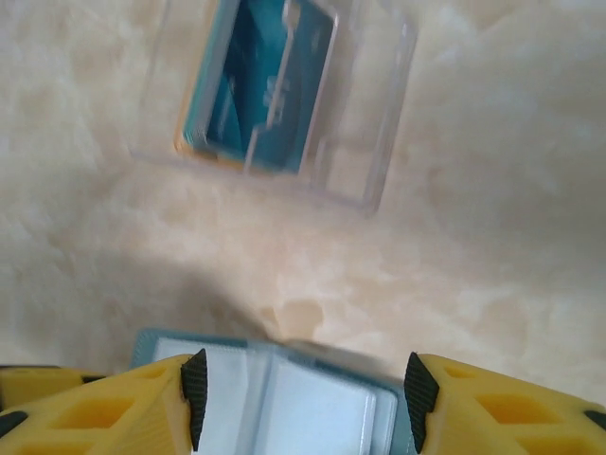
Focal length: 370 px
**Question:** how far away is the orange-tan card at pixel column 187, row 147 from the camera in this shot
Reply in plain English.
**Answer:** Measured from the camera, the orange-tan card at pixel column 187, row 147 is 17.2 centimetres away.

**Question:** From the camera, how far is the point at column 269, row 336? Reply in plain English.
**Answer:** The estimated depth of the point at column 269, row 336 from the camera is 21.6 centimetres.

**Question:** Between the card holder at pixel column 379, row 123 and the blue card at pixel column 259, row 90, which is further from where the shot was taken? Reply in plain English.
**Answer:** For the blue card at pixel column 259, row 90 versus the card holder at pixel column 379, row 123, the deeper object is the card holder.

